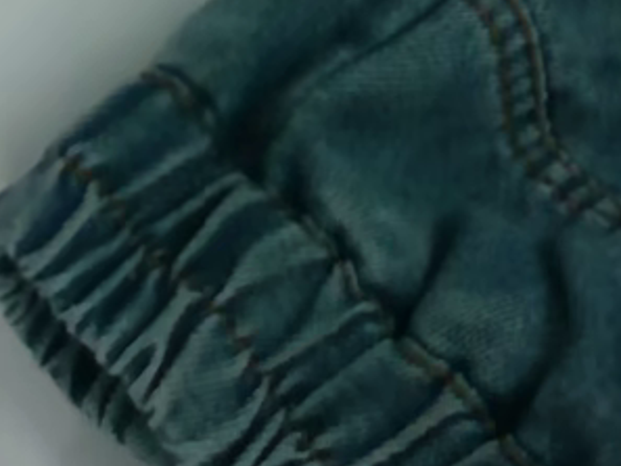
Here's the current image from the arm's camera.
distance camera the spot at pixel x=530, y=61
A rough figure will do. Write numbers in words. Answer: Nine inches.
distance camera the spot at pixel x=578, y=425
A rough figure will do. Write numbers in words. Answer: Eight inches.
distance camera the spot at pixel x=304, y=448
A rough figure will do. Write numbers in words. Answer: Seven inches.
